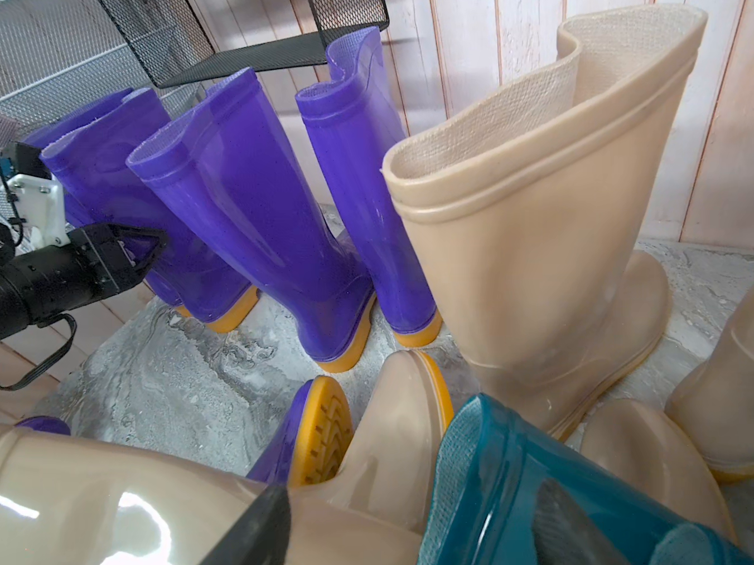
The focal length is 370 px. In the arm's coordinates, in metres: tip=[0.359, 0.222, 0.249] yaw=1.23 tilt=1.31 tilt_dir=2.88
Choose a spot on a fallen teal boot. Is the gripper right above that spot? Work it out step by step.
Fallen teal boot: at (508, 481)
Where the gripper would land: (455, 562)
Offset right in the picture ≈ 0.022 m
Offset up in the picture ≈ 0.021 m
Picture right, in the arm's axes = (cos(yaw), sin(yaw)) = (cos(1.23), sin(1.23)) = (0.334, 0.942)
Picture up, in the arm's axes = (-sin(yaw), cos(yaw)) = (-0.942, 0.334)
Move = offset right · picture right + offset up · picture up = 0.022 · (0.334, 0.942) + 0.021 · (-0.942, 0.334) = (-0.012, 0.028) m
Target = tip + move = (0.359, 0.222) + (-0.012, 0.028) = (0.347, 0.250) m
Distance to move = √((-0.012)² + 0.028²) = 0.030 m
Lined up (within 0.02 m)? 0.030 ≥ 0.02, so no
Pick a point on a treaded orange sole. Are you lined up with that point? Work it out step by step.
Treaded orange sole: at (320, 430)
Where the gripper would land: (455, 562)
Offset right in the picture ≈ -0.125 m
Offset up in the picture ≈ 0.119 m
Picture right, in the arm's axes = (cos(yaw), sin(yaw)) = (cos(1.23), sin(1.23)) = (0.334, 0.942)
Picture up, in the arm's axes = (-sin(yaw), cos(yaw)) = (-0.942, 0.334)
Move = offset right · picture right + offset up · picture up = -0.125 · (0.334, 0.942) + 0.119 · (-0.942, 0.334) = (-0.154, -0.078) m
Target = tip + move = (0.359, 0.222) + (-0.154, -0.078) = (0.205, 0.144) m
Distance to move = √((-0.154)² + (-0.078)²) = 0.173 m
Lined up (within 0.02 m)? 0.173 ≥ 0.02, so no
